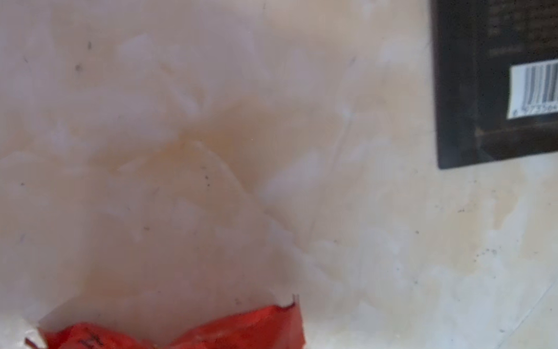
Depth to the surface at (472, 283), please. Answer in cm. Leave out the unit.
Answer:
14.9
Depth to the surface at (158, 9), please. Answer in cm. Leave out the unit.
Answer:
11.2
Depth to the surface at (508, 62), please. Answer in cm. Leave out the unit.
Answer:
14.3
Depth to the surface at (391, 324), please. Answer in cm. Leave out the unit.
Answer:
14.1
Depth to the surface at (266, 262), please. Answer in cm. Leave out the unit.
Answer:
12.6
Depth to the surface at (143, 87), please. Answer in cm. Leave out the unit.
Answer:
11.1
